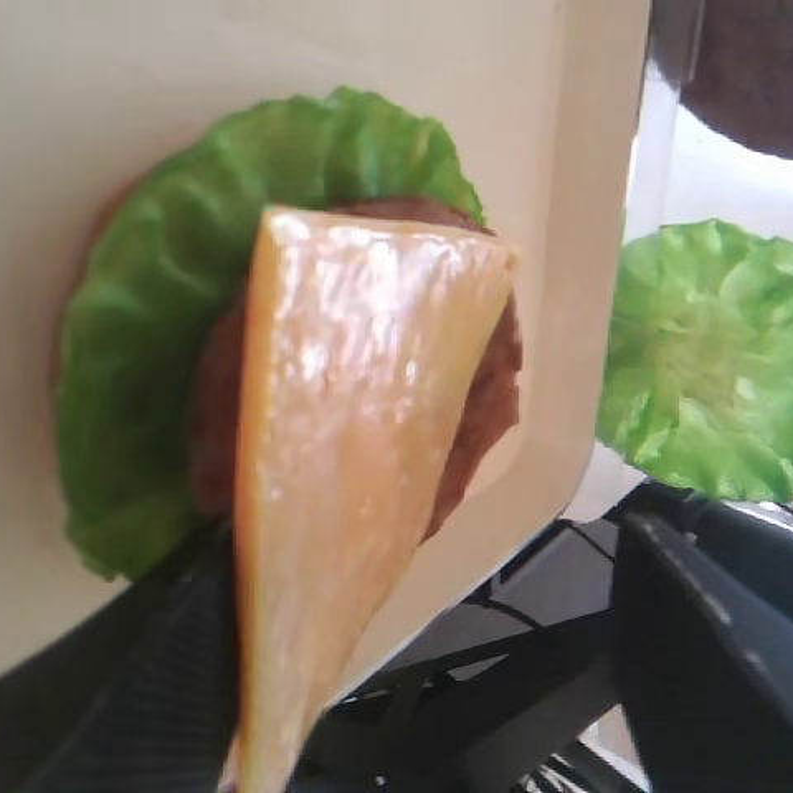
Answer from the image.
how much to nudge the hand left or right for the cream-white rimmed tray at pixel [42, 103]
Use centimetres. Roughly is fine.
Answer: 7 centimetres left
How much further along its pointing direction must the tool tip go to reach the level of the cream-white rimmed tray (centimetres)? Roughly is fine.
Answer: 4 centimetres
